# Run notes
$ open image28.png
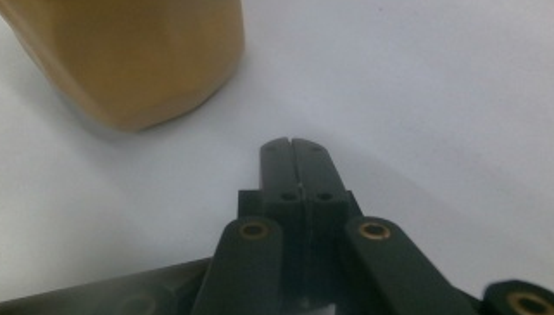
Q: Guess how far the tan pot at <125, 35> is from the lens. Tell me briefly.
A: Roughly 0.092 m from the viewpoint.
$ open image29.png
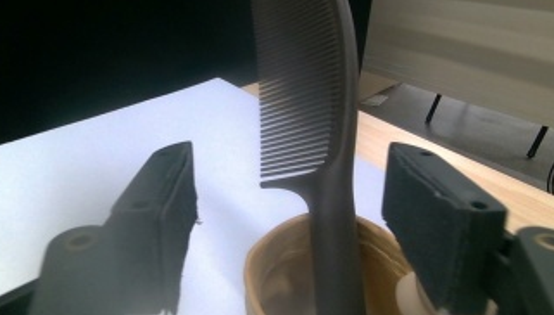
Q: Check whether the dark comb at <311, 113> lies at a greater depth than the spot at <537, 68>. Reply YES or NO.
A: NO
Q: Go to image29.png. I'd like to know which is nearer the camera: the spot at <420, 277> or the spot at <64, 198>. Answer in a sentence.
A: Pretty sure it's the spot at <420, 277>.
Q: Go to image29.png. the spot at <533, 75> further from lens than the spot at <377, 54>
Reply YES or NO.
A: NO
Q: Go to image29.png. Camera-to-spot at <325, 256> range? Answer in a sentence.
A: It's roughly 0.139 m from the lens.
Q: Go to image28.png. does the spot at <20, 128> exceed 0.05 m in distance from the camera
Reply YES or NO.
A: YES
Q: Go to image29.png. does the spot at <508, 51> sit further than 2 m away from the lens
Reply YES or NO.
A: NO
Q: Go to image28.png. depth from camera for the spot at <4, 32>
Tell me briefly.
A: Looks like 0.151 m.
